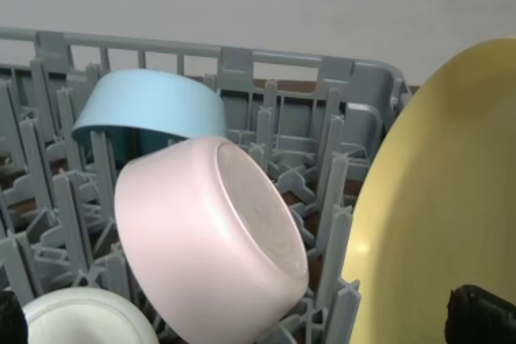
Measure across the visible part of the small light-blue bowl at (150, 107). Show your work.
Physical size ≈ 9.1 cm
Opposite edges: (72, 130), (211, 91)
Apparent size = √((211 - 72)² + (130 - 91)²) = 144 px
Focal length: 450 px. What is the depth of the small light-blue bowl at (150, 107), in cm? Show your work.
Distance = focal length × physical size / apparent size = 450 × 9.1 / 144 = 28.4 cm
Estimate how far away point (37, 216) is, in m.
0.311
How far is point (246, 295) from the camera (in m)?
0.178
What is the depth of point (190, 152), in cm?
20.0
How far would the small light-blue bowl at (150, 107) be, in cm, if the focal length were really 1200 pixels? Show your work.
Distance = focal length × physical size / apparent size = 1200 × 9.1 / 144 = 75.8 cm
